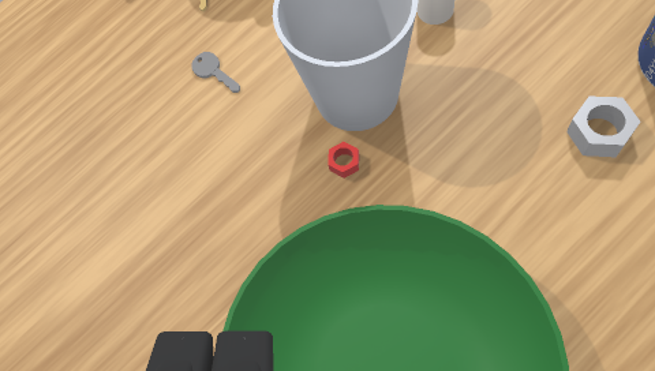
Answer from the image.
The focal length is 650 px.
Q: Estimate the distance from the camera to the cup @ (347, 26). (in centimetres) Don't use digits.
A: Forty-three centimetres.
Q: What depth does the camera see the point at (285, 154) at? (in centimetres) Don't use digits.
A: Forty-four centimetres.
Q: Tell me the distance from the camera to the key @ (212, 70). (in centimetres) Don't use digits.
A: Forty-seven centimetres.
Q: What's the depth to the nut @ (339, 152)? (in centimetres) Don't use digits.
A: Forty-three centimetres.
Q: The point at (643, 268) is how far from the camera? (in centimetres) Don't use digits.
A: Thirty-nine centimetres.
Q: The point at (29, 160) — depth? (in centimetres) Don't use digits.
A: Forty-six centimetres.
